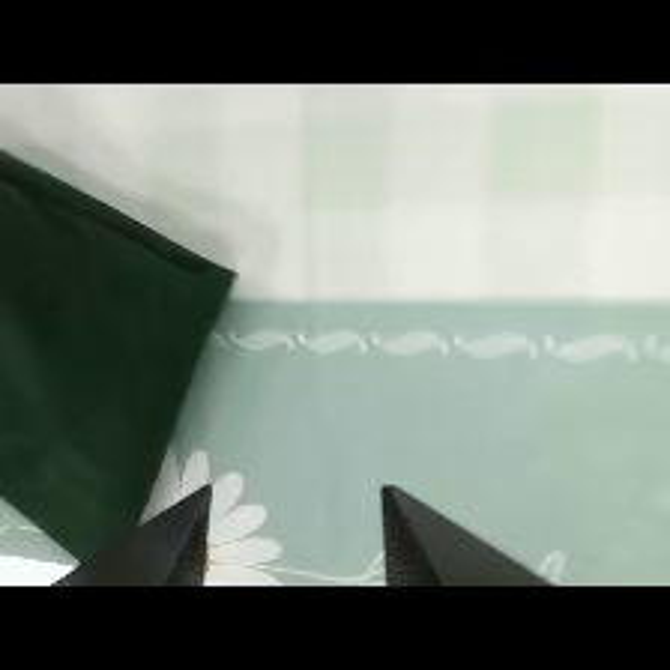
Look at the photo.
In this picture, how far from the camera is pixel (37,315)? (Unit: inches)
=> 14.2
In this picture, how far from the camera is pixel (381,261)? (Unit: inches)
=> 11.6
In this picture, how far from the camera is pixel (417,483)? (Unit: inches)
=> 12.2
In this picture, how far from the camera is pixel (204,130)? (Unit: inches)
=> 12.4
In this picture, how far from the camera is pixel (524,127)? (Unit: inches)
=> 10.3
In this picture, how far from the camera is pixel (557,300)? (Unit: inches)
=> 10.6
